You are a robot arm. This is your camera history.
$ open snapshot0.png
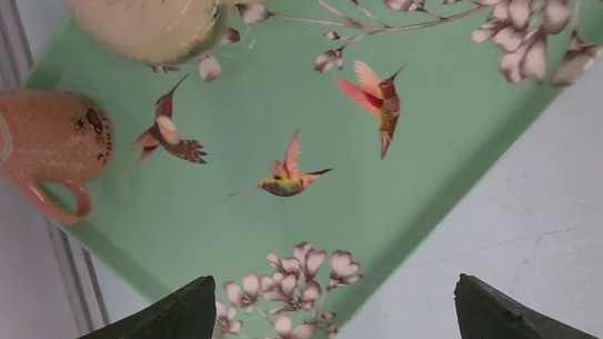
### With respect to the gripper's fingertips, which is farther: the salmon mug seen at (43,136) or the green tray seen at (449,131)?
salmon mug

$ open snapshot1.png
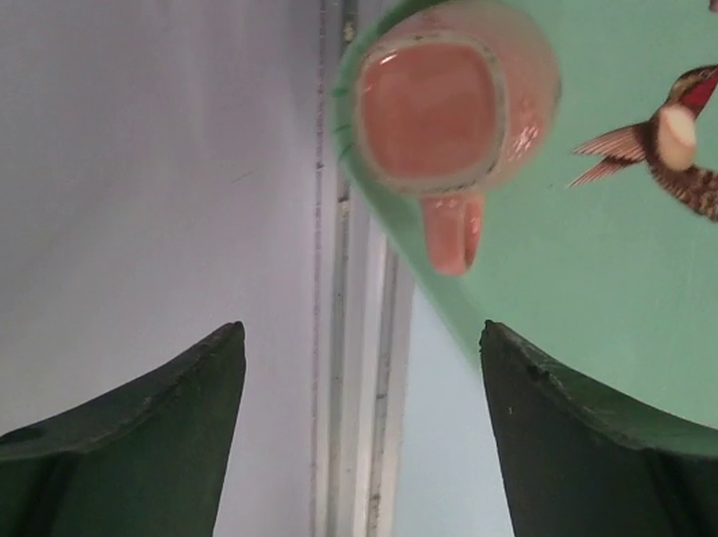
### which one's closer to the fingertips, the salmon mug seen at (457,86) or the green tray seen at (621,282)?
salmon mug

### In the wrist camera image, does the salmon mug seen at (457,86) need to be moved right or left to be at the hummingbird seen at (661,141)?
right

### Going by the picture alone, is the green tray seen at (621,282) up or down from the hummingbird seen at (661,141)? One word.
down

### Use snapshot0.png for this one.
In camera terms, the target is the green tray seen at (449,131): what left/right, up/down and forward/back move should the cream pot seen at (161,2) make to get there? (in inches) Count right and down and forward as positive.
(+7.1, +2.1, +3.1)

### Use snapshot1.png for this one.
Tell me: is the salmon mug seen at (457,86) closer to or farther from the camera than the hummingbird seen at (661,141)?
closer

